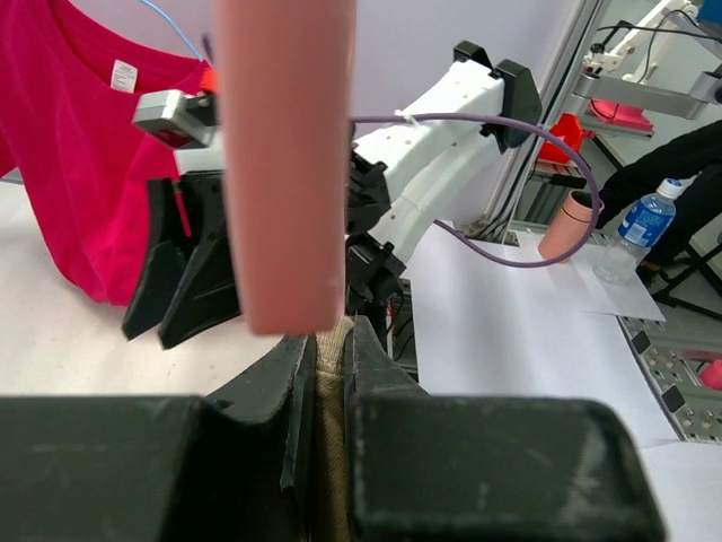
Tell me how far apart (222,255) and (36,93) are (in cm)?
40.7

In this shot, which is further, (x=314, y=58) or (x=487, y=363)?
(x=487, y=363)

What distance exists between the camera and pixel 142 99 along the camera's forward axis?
314mm

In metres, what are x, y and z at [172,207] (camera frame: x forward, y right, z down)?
(0.335, -0.137, -0.052)

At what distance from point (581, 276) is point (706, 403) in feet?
0.94

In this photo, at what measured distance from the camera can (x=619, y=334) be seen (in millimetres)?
751

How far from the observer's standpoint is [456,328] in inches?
27.59

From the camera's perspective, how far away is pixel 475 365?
2.139ft

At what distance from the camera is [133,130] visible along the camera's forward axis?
50.4 centimetres

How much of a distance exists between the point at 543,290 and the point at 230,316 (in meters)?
0.64

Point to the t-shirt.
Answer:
(328, 378)

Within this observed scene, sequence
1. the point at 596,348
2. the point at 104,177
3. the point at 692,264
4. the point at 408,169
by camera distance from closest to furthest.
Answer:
the point at 408,169 < the point at 104,177 < the point at 596,348 < the point at 692,264

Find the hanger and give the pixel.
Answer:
[284,158]

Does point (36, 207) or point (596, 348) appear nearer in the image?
point (36, 207)

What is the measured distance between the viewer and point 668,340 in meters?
0.75

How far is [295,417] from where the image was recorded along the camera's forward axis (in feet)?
0.23

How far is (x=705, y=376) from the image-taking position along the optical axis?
0.70 meters

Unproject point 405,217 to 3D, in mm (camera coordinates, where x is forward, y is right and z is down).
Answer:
(559, 67, -73)

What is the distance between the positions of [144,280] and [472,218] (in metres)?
0.71
